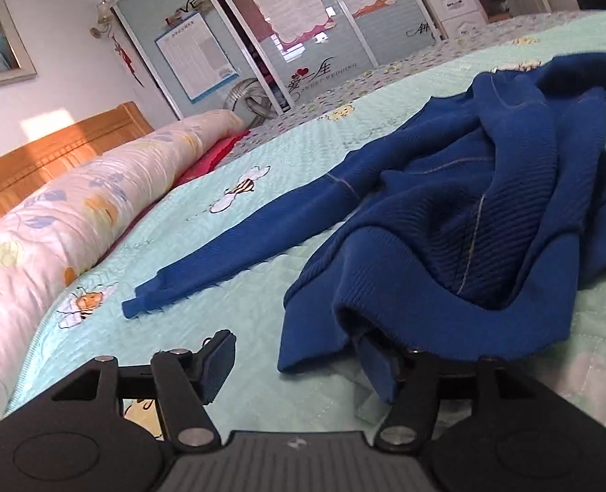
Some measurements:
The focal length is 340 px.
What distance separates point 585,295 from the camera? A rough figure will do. 12 cm
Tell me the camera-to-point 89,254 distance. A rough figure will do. 56 cm
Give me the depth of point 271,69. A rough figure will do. 221 cm
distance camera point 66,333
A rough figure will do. 41 cm
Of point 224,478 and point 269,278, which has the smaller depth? point 224,478
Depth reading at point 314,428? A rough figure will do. 14 cm
